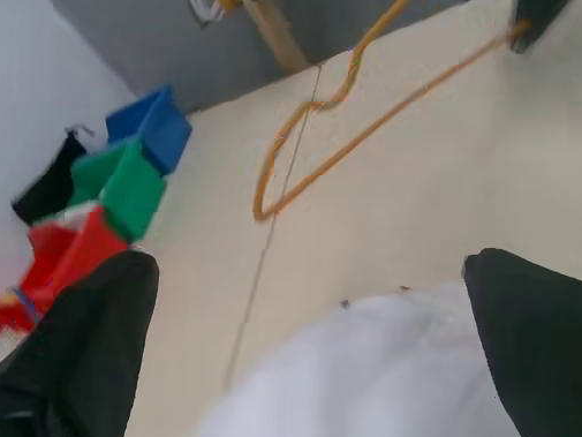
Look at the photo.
The camera is separated from pixel (x=285, y=74) by 72.8 centimeters.
Pixel (x=405, y=402) lies at roughly 25.2 centimeters from the camera.
Pixel (x=14, y=314) lies at a distance from pixel (x=527, y=19) of about 59.9 centimeters.
Pixel (x=99, y=235) and pixel (x=527, y=19) differ in depth, and the closer of them is pixel (x=527, y=19).
Pixel (x=14, y=314) appears at a camera distance of 53.0 centimeters.
